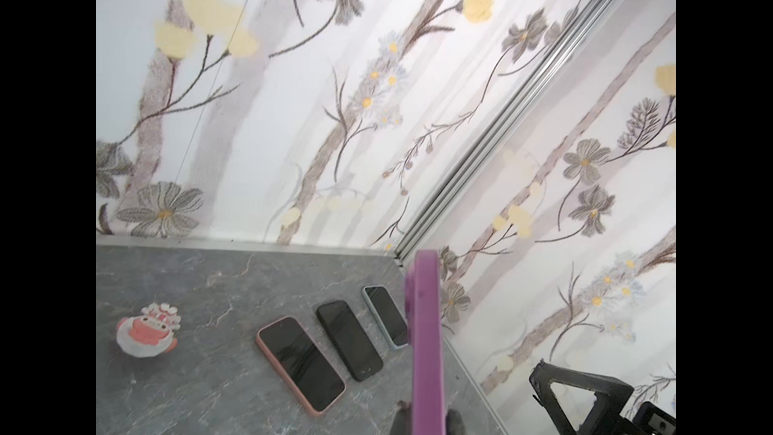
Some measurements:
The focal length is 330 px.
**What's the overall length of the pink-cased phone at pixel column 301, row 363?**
150 millimeters.

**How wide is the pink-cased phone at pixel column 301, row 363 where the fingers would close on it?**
68 millimeters.

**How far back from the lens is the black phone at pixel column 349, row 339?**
598 millimeters.

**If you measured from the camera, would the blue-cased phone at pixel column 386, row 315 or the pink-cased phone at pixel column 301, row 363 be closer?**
The pink-cased phone.

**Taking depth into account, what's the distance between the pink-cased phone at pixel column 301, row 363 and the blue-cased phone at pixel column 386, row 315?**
243 millimeters.

